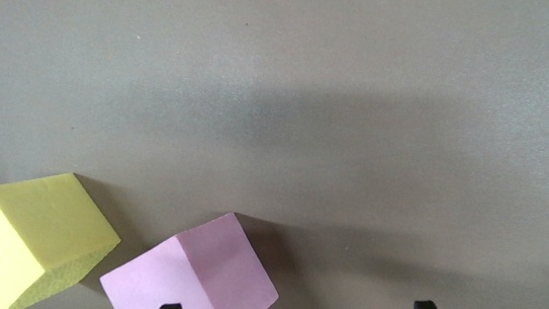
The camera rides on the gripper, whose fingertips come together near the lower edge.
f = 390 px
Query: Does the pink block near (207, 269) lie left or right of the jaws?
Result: Left.
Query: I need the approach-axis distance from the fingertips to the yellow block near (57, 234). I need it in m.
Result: Approx. 0.083m.
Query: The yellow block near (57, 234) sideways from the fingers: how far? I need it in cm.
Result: Left by 15.7cm.
